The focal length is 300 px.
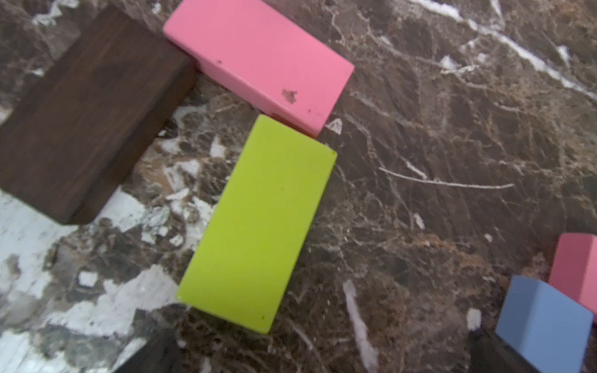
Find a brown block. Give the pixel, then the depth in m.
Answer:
[85, 112], 0.093 m

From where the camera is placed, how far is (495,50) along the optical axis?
137 millimetres

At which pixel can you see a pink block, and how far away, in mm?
(260, 49), 103 mm

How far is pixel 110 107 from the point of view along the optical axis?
0.309 feet

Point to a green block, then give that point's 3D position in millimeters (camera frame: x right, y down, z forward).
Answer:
(260, 224), at (-12, 11, 97)

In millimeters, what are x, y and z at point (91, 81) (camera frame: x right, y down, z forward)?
(-62, -30, 94)

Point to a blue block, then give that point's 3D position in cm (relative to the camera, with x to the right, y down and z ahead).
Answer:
(545, 324), at (9.6, 5.0, 10.9)

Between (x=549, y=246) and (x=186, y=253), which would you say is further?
(x=549, y=246)

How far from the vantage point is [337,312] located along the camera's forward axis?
0.371 feet

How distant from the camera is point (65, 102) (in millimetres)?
93

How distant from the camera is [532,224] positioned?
13.0 centimetres

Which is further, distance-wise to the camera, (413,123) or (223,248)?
(413,123)

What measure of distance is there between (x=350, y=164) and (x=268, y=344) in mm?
69

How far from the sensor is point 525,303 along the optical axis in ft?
0.37

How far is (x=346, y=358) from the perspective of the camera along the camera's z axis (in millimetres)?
112

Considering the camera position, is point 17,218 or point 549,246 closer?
point 17,218

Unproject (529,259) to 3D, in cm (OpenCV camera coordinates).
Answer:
(10.5, 3.1, 12.7)

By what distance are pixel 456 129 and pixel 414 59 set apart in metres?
0.04

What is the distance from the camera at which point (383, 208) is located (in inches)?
4.72

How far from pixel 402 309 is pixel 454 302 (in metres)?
0.02

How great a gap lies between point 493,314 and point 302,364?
83mm
